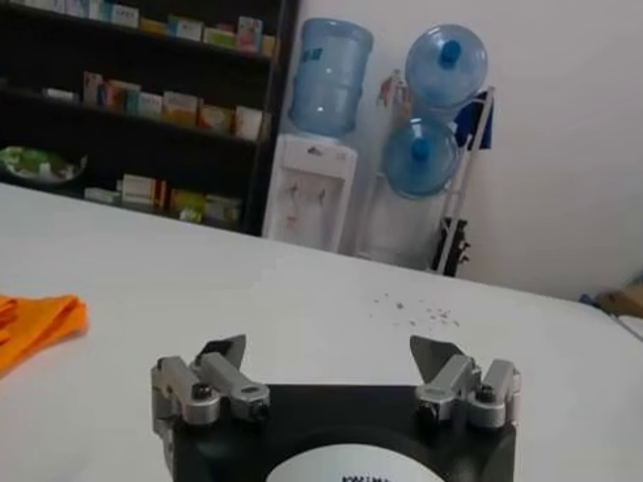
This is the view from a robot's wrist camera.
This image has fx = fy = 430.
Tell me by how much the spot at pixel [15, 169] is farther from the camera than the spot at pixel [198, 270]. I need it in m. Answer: 1.21 meters
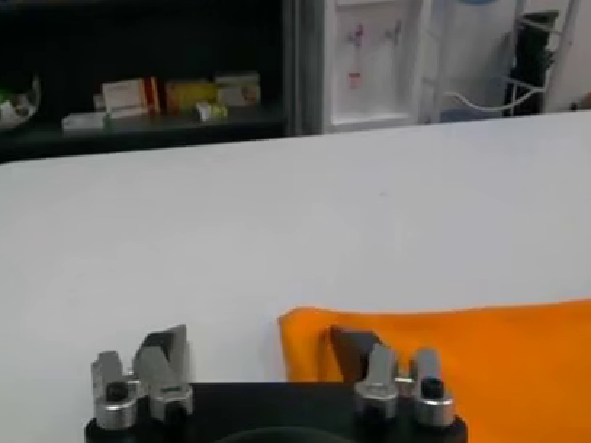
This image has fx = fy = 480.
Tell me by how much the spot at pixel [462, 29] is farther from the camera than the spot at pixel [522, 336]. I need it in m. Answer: 1.52 meters
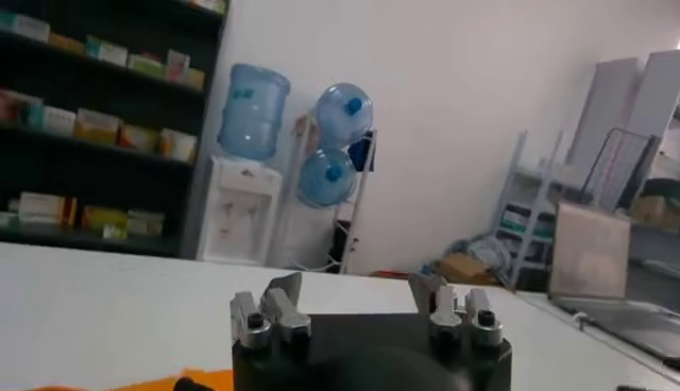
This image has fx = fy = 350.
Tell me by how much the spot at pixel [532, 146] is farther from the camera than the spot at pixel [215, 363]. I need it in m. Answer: 2.31 meters
